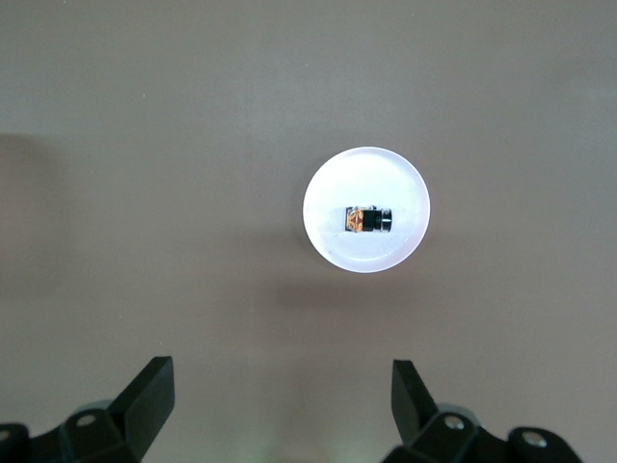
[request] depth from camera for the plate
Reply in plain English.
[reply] The camera is separated from the plate by 0.550 metres.
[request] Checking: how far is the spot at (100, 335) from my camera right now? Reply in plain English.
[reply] The spot at (100, 335) has a depth from the camera of 0.605 metres.
